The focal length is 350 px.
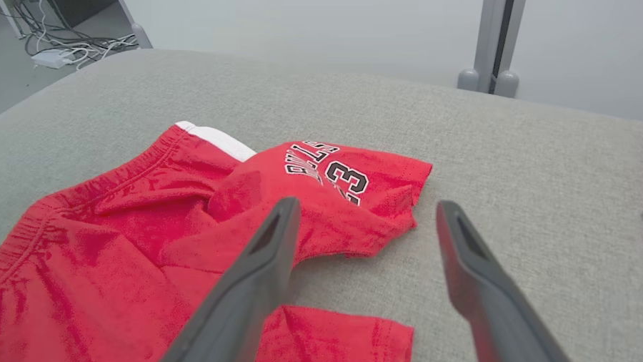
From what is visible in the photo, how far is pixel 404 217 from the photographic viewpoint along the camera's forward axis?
0.772 feet

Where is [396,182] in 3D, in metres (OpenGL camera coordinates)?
(0.054, -0.001, -0.252)

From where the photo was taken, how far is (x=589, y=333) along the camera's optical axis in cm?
17.7

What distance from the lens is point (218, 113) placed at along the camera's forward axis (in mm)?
406

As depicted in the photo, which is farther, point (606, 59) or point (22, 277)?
point (606, 59)

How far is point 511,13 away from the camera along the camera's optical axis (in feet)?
1.821

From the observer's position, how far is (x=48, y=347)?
0.713 feet

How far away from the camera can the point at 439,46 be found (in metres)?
0.642

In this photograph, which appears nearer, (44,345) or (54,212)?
(44,345)

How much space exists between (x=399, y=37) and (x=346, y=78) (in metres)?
0.290

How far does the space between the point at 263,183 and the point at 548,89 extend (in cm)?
61.0

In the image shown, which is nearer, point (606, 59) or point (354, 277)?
point (354, 277)

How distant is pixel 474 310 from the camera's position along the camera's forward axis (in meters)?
0.074

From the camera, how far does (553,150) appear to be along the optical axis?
0.944ft

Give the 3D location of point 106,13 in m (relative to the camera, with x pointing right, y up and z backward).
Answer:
(-1.150, 0.902, -2.041)

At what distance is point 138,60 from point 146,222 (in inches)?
16.60

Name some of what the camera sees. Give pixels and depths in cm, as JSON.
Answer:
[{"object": "garment", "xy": [129, 272], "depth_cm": 24.3}]

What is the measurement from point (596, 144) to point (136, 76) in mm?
570
